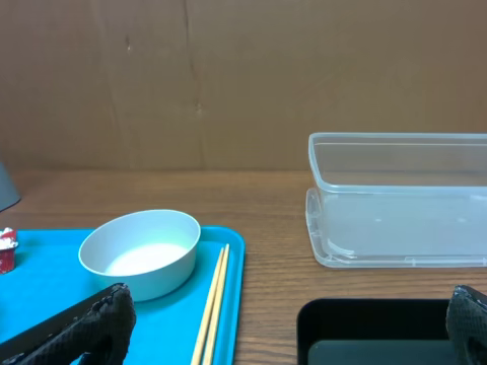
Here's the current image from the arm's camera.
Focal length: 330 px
The white bowl at (137, 251) is roughly 11.3 centimetres across.
Relative to the camera, the white bowl at (137, 251) sits at a depth of 39.5 centimetres.
A string stretched from the black tray at (354, 331) to the white bowl at (137, 251) would measure 26.7 centimetres.
